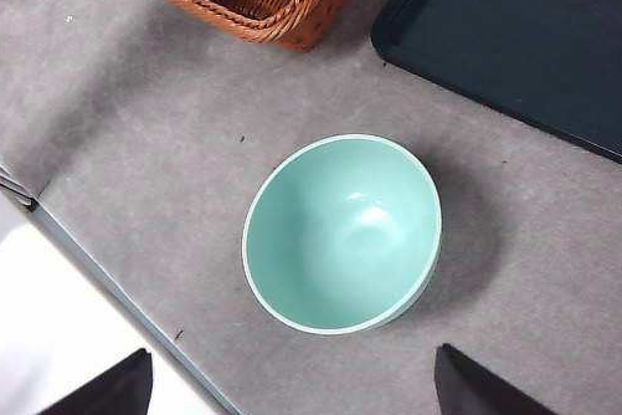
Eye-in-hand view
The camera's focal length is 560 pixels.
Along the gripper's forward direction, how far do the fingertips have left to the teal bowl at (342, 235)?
Approximately 239 millimetres
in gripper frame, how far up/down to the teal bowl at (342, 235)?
65 millimetres down
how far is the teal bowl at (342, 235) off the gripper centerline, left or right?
32 millimetres to the right
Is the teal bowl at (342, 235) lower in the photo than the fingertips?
No
